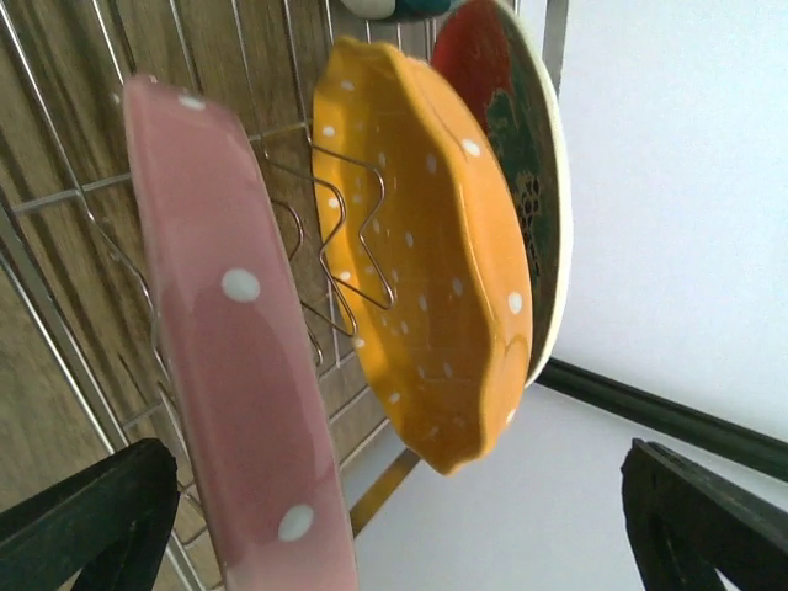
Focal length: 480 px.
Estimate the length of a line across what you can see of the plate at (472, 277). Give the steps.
True span ≈ 16.2 cm
Opposite edges: (359, 42), (489, 450)
Span in pixels = sqrt((489 - 359)^2 + (450 - 42)^2) = 428 px
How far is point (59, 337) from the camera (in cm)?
21.5
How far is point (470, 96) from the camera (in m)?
0.244
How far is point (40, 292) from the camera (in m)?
0.203
